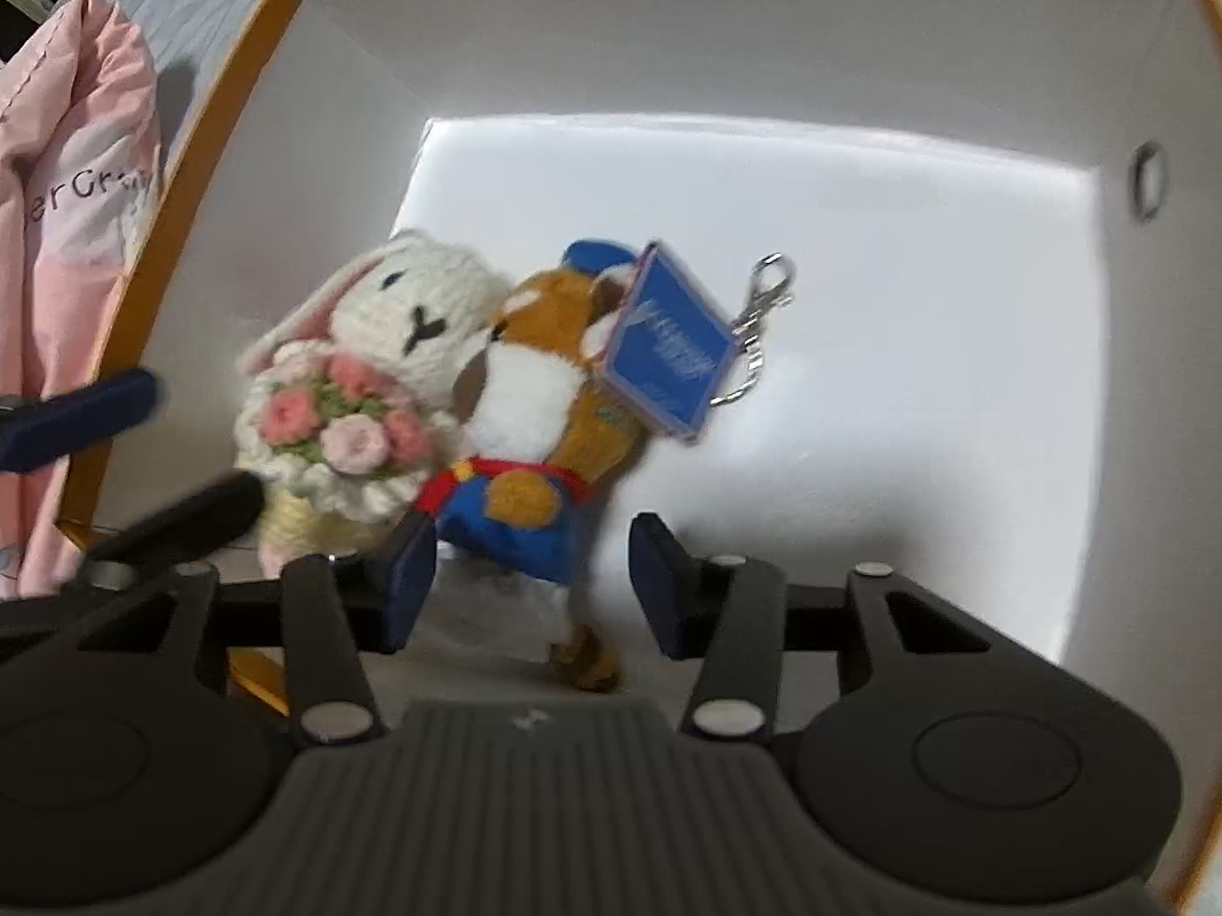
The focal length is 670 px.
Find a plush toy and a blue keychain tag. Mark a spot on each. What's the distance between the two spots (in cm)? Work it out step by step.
Plush toy: pixel (345, 422), depth ≈ 18.4 cm
Blue keychain tag: pixel (671, 350), depth ≈ 18.2 cm
Gap across the image ≈ 9.4 cm
Depth gap = 18.4 - 18.2 = 0.2 cm
Straight-line distance = √(gap across the image² + depth gap²) = √(9.4² + 0.2²) = 9.4 cm
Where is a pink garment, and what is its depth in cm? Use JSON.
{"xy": [47, 177], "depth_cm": 32.9}
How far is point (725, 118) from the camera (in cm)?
22.5
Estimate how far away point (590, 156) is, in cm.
25.8
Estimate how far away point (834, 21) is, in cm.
15.5
